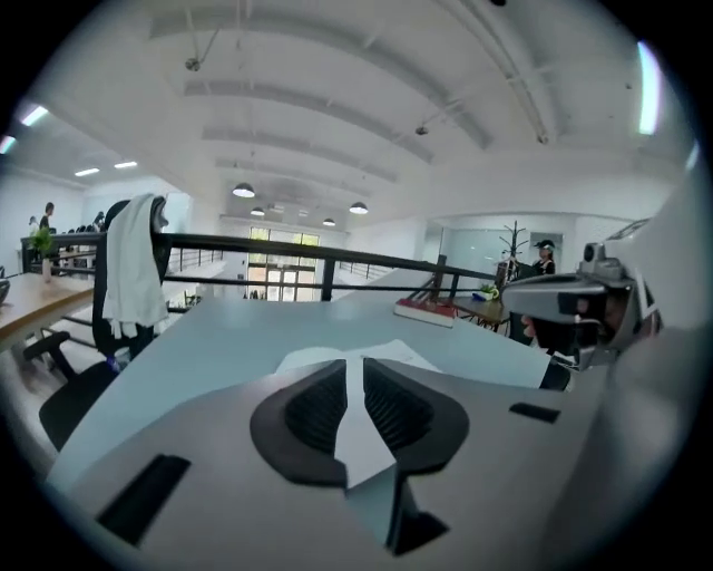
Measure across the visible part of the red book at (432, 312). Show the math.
True size ≈ 28.3 cm
Opposite edges: (396, 304), (454, 318)
Apparent size = √((454 - 396)² + (318 - 304)²) = 60 px
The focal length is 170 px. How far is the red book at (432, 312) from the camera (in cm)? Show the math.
Depth = focal length · true size / apparent size = 170 · 28.3 / 60 = 80.2 cm
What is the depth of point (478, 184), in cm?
278.6
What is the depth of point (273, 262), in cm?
647.5
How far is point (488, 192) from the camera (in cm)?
263.2
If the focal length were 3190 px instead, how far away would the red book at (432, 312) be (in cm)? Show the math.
Depth = focal length · true size / apparent size = 3190 · 28.3 / 60 = 1504.6 cm
